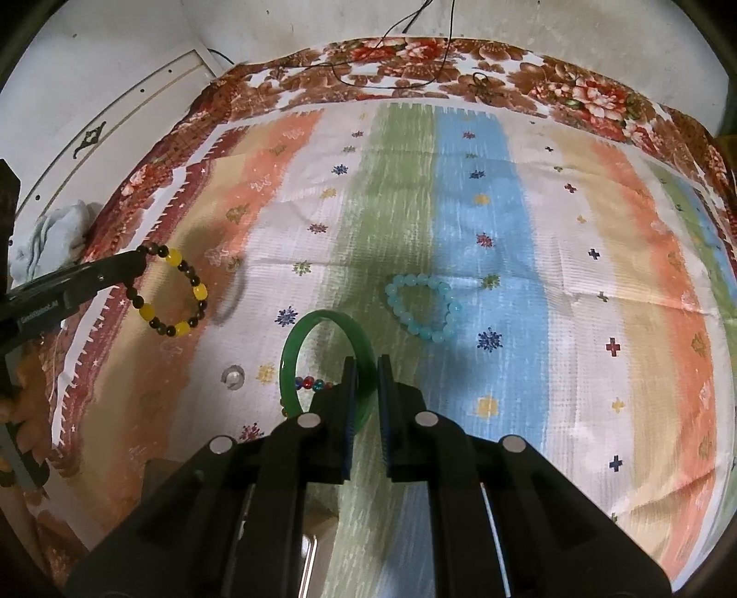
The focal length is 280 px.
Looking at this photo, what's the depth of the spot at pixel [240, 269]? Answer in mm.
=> 311 mm
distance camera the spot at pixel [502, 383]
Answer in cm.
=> 21.3 cm
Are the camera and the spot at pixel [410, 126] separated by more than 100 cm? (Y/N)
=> N
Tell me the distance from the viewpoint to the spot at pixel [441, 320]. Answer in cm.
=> 25.1 cm
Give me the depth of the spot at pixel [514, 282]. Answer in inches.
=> 10.1 in
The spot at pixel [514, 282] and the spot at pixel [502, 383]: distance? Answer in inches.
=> 4.1 in
